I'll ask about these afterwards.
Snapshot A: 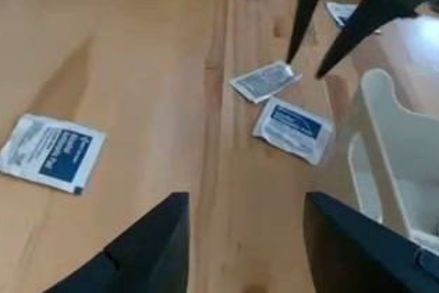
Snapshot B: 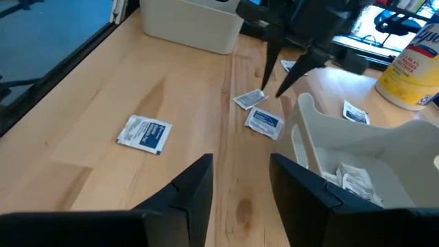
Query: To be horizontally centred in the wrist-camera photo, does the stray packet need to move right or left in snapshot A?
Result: Right.
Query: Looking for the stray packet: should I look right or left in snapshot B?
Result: Left.
